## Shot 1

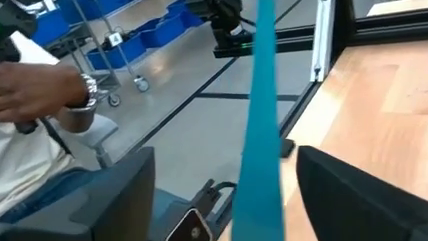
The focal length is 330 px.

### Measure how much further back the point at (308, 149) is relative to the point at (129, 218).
2.7 cm

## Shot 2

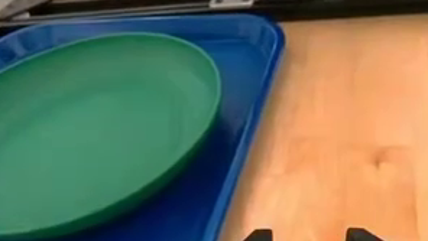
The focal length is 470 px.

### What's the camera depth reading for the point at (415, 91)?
39.2 cm

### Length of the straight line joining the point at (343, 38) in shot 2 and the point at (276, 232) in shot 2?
25.7 cm

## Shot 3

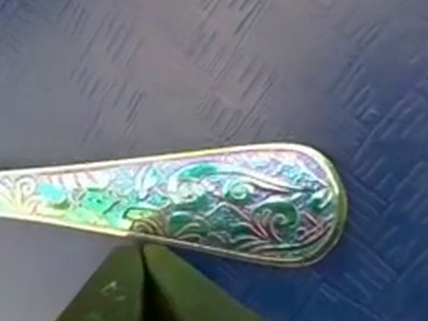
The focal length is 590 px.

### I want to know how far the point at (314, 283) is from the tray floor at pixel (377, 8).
4.5 cm

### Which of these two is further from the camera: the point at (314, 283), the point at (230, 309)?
The point at (314, 283)

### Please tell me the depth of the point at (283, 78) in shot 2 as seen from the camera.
45.2 cm

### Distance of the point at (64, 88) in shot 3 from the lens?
11.1 cm

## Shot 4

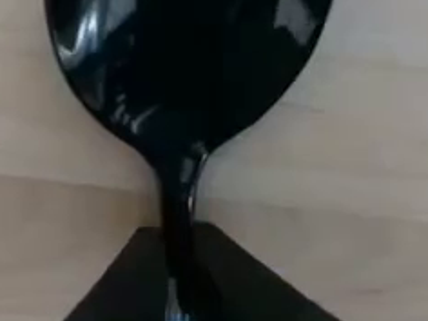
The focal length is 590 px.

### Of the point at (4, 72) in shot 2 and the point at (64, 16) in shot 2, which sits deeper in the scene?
The point at (64, 16) in shot 2

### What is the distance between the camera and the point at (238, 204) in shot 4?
9.9 cm

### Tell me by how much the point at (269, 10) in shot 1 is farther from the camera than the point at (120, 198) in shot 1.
2.9 cm

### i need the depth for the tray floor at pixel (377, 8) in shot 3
9.8 cm

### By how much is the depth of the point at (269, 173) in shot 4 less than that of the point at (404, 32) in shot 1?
36.7 cm

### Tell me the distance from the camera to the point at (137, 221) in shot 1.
8.4 cm

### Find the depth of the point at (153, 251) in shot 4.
9.3 cm

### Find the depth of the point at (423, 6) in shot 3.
9.7 cm

